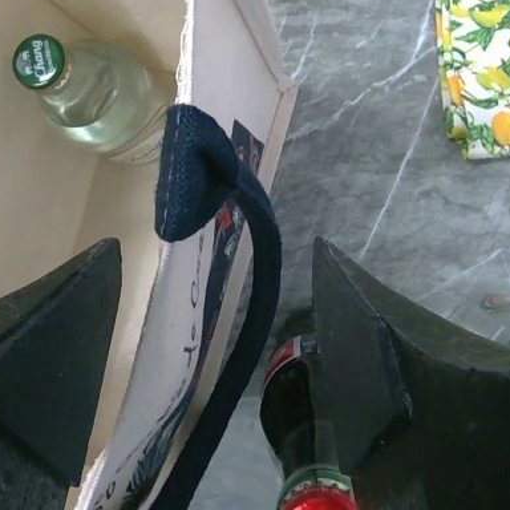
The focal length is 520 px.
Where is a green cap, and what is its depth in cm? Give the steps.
Pixel: (40, 55)
Endpoints: (39, 35), (39, 88)
Size in the image = 88 - 35 = 53 px
True size ≈ 2.5 cm
Depth = focal length * true size / size in the image = 520 * 2.5 / 53 = 24.5 cm
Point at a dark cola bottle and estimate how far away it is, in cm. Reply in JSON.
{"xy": [296, 424], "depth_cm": 19.3}
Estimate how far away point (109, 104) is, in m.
0.28
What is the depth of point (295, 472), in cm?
16.1
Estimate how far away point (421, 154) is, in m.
0.38
